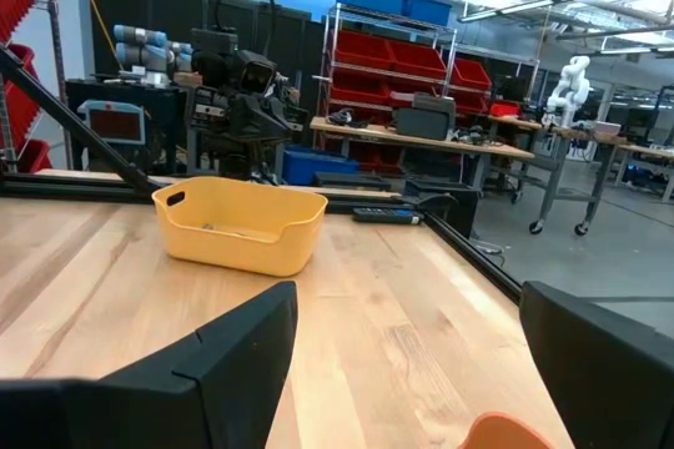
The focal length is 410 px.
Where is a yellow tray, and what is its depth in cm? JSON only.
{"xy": [240, 225], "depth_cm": 60.9}
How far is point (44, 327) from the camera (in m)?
0.350
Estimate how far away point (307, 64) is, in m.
3.430
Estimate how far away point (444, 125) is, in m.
3.082
